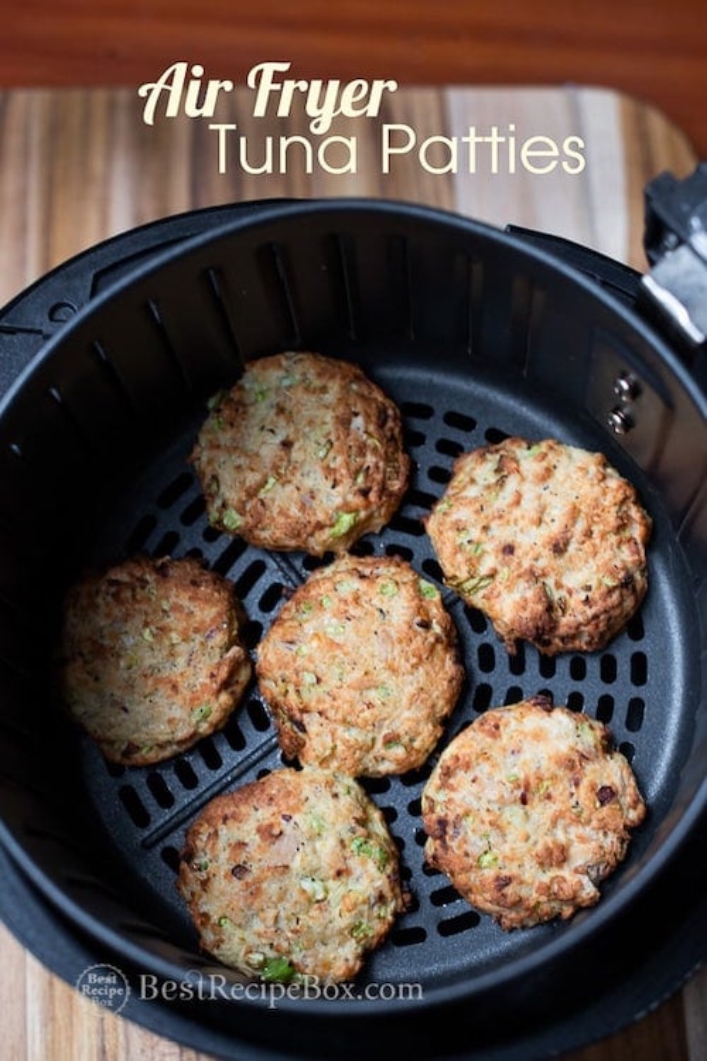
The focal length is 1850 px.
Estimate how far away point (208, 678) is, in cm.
56.2
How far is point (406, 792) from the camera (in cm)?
56.8
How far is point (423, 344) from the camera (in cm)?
59.5
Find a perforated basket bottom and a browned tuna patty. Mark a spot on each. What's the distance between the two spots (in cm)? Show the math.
Perforated basket bottom: at (491, 681), depth ~ 57.3 cm
Browned tuna patty: at (291, 877), depth ~ 54.1 cm
Difference across the image ~ 8.2 cm
Depth difference = 57.3 - 54.1 = 3.2 cm
Distance = sqrt(difference across the image**2 + depth difference**2) = sqrt(8.2**2 + 3.2**2) = 8.8 cm
